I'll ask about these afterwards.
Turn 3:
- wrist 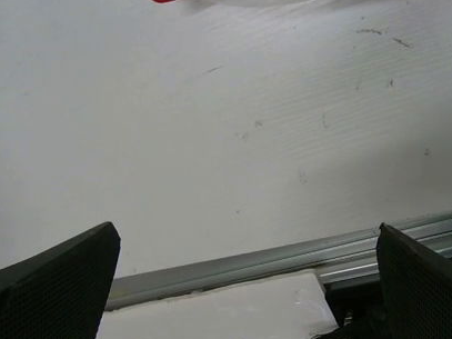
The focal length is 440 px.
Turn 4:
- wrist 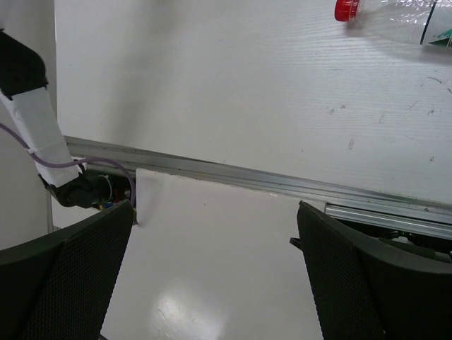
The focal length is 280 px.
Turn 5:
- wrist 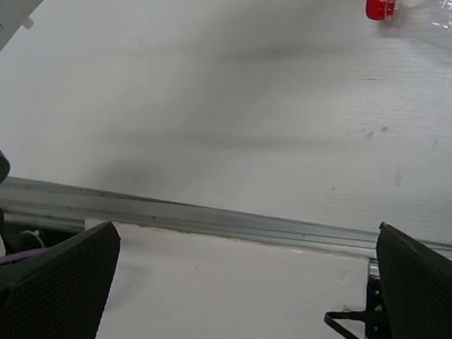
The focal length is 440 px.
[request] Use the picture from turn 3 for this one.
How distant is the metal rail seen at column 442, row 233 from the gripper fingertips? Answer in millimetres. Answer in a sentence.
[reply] The fingertips are 227 mm from the metal rail seen at column 442, row 233.
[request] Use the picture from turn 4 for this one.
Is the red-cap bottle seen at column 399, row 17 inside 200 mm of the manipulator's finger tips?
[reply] No
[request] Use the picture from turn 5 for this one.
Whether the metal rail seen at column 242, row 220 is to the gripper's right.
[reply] No
